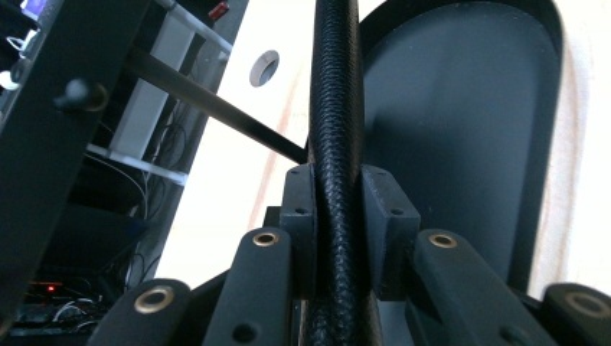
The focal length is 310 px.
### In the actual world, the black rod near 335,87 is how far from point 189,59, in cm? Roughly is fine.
Close to 156 cm.

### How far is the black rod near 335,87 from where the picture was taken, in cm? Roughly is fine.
Roughly 14 cm.

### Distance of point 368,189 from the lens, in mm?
It's 95 mm away.

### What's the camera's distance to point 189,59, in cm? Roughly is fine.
Somewhere near 150 cm.

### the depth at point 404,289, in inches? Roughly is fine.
Approximately 3 in.

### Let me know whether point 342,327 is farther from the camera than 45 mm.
Yes

